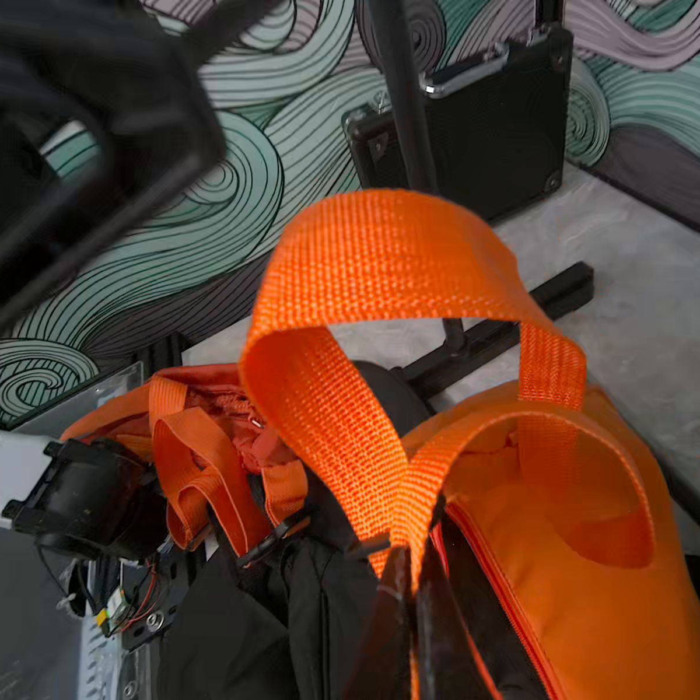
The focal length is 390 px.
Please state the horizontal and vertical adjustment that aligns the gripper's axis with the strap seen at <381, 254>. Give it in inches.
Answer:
left 0.2 inches, then up 2.6 inches
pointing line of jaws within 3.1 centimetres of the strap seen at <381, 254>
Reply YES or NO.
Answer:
NO
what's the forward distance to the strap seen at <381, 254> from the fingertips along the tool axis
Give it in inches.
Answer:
0.8 inches
